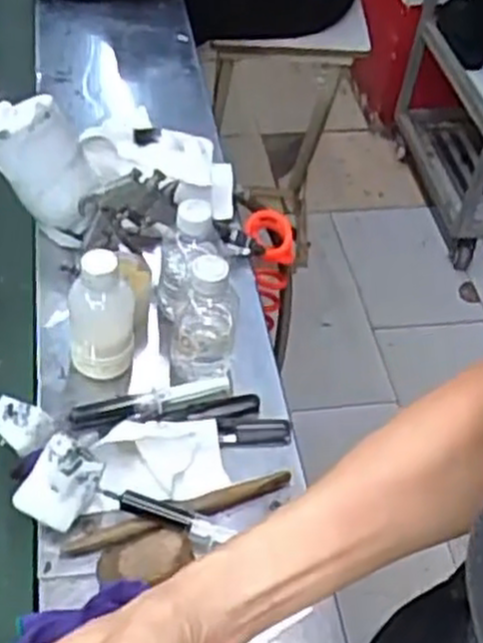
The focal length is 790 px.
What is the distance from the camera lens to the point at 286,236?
2.955 feet

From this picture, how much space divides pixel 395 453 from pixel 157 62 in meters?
0.926

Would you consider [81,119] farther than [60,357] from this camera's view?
Yes

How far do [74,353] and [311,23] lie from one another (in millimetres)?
1005

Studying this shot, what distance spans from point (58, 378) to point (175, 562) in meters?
0.220

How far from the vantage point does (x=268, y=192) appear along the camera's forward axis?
2.176m

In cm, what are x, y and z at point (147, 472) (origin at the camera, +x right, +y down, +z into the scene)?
(-8.2, 13.1, 68.6)

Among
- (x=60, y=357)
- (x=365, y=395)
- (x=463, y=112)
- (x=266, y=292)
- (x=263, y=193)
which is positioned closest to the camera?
(x=60, y=357)

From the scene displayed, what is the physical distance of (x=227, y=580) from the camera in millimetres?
374

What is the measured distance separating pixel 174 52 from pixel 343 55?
0.479 meters

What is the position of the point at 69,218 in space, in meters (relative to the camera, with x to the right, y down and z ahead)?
(-0.182, -0.109, 0.829)

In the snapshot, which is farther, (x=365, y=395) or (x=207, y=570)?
(x=365, y=395)

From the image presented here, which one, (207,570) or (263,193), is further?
(263,193)

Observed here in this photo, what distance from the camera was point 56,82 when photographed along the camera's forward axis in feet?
3.582

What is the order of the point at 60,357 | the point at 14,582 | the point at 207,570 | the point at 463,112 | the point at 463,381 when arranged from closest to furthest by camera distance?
the point at 207,570
the point at 463,381
the point at 14,582
the point at 60,357
the point at 463,112

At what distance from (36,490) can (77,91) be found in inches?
24.88

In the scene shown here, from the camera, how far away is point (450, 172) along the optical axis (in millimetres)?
2425

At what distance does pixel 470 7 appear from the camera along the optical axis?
1868mm

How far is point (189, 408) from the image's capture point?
72.9cm

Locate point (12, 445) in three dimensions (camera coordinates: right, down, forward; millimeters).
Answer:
(-197, 106, 672)

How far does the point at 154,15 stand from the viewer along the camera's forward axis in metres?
1.238

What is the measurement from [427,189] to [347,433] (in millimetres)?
962

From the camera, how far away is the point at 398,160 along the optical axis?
7.753 feet
